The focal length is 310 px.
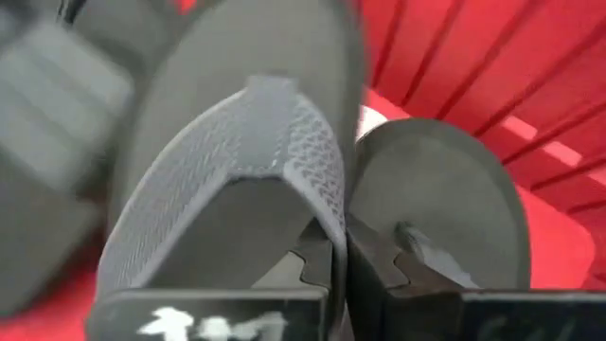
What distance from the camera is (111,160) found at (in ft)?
0.619

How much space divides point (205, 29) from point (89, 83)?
0.083 meters

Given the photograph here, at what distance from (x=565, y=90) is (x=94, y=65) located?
0.266m

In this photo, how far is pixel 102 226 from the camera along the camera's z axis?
22.1 centimetres

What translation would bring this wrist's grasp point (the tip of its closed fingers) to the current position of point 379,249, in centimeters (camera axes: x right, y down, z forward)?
(0.8, 0.0, -3.4)

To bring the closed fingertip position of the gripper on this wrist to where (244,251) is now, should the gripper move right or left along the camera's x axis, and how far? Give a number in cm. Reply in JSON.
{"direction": "left", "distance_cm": 3.4}

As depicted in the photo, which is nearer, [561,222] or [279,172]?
[279,172]

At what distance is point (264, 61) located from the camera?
13.4 centimetres

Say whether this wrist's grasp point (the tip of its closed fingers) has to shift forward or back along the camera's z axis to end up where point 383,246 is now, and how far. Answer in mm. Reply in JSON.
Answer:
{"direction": "back", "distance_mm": 32}

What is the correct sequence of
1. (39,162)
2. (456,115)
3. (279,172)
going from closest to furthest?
(279,172), (39,162), (456,115)

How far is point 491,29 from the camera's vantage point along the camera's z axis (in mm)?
166

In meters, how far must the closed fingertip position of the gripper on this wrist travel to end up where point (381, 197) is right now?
0.060

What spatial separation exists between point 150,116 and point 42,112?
68 mm

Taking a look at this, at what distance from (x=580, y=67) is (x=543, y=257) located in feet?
0.507

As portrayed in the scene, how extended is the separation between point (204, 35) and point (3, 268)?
0.667ft

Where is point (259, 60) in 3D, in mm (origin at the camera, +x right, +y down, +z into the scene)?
(-20, -50, 135)

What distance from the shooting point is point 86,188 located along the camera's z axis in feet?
0.615

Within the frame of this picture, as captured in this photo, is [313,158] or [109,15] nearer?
[313,158]

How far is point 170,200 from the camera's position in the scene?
0.343ft

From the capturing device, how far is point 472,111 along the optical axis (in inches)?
8.82

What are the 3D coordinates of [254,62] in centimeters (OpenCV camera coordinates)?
(-2.2, -4.9, 13.5)

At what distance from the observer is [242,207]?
0.119 meters

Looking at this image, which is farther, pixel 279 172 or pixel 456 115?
pixel 456 115

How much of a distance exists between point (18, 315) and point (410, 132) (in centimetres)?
31.9

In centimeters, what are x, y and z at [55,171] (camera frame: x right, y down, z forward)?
(-14.2, -0.1, 17.3)

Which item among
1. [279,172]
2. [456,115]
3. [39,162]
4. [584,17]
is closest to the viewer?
[279,172]

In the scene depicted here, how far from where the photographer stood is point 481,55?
0.597ft
